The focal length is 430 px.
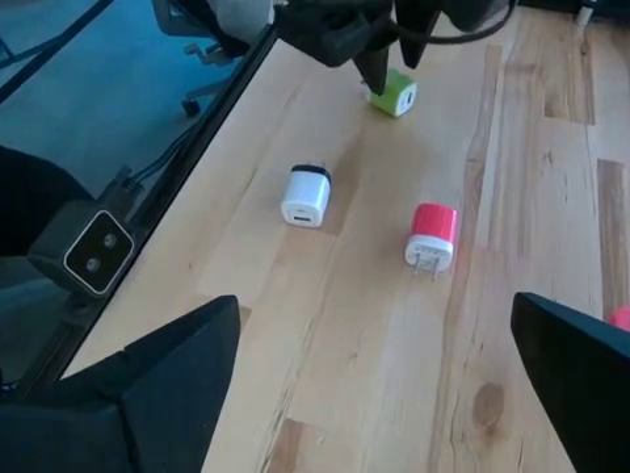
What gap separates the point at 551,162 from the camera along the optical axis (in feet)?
1.095

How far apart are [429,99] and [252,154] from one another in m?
0.170

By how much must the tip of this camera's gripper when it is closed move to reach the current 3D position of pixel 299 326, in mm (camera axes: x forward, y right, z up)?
(166, -27, -39)

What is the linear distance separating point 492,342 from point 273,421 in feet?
0.462

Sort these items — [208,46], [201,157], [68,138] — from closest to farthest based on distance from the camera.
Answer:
[201,157] < [208,46] < [68,138]

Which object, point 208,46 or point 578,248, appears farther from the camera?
point 208,46

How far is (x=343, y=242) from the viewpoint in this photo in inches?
12.05

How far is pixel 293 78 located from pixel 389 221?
0.618 ft

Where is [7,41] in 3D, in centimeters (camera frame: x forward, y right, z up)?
(199.7, -138.4, 87.8)

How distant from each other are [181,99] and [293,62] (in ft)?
4.572

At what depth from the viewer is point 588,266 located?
11.06 inches

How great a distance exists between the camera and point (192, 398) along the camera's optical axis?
0.081 m

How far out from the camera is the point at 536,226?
302mm

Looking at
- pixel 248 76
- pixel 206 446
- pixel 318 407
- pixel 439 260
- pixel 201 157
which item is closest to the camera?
pixel 206 446

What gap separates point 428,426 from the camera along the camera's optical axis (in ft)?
0.770

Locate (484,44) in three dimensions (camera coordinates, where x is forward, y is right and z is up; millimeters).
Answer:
(426, 176, 199)

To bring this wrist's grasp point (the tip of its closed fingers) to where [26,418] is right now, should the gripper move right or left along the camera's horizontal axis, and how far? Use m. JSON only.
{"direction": "left", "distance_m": 0.048}

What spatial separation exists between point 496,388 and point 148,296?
22.9cm

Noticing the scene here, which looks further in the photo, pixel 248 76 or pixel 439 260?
pixel 248 76

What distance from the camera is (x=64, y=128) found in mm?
1638

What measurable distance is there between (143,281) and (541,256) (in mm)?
277

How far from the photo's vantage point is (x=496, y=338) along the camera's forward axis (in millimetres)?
259

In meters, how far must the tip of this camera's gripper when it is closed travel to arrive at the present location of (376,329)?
0.167

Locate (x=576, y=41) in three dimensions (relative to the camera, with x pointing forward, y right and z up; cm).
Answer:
(42.0, 27.2, 20.3)

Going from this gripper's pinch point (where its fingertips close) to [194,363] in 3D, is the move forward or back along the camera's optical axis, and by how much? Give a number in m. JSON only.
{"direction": "back", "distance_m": 0.026}

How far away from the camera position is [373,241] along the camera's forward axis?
30.5 cm

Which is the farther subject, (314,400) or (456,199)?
(456,199)
